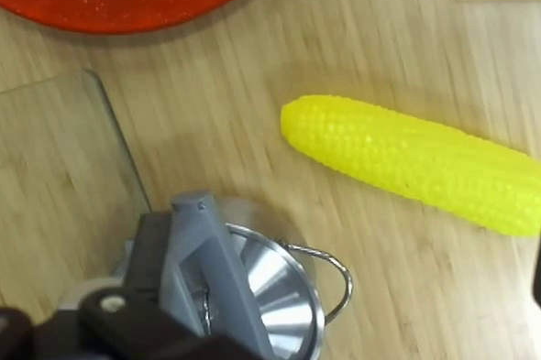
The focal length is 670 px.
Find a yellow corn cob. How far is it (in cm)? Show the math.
Location: (422, 165)
Opposite edges: (407, 198), (435, 122)
Apparent size = √((435 − 407)² + (198 − 122)²) = 81 px
Actual size ≈ 4.3 cm
Depth = focal length × actual size ÷ apparent size = 670 × 4.3 ÷ 81 = 35.6 cm
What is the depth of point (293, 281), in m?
0.359
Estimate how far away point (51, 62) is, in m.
0.400
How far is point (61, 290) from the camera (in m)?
0.451
